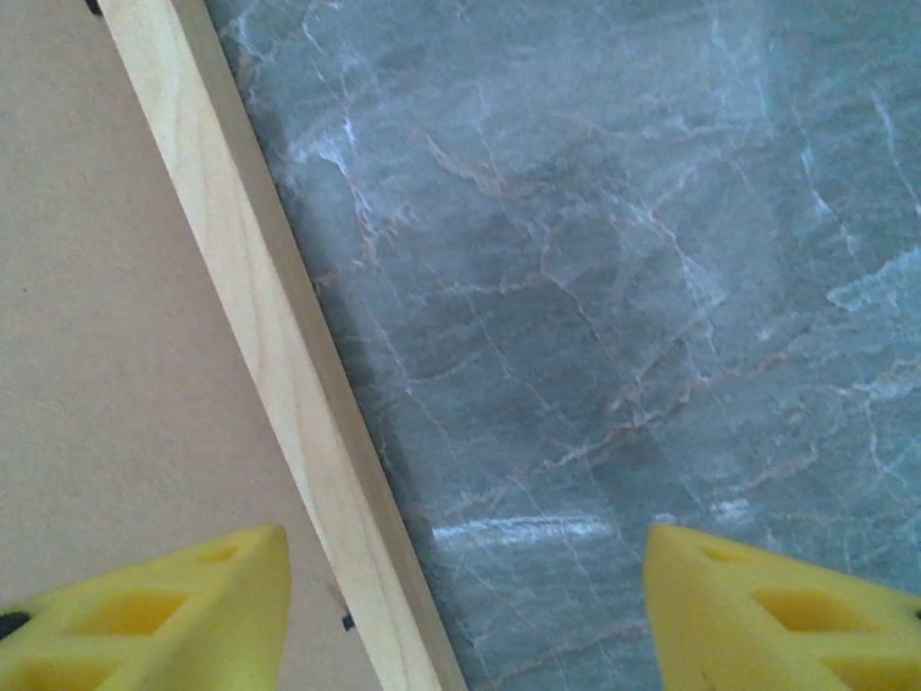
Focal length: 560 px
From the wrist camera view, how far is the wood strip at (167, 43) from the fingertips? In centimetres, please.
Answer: approximately 11.3 centimetres
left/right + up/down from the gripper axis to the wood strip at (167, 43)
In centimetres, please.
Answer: left 6.0 centimetres and up 7.7 centimetres
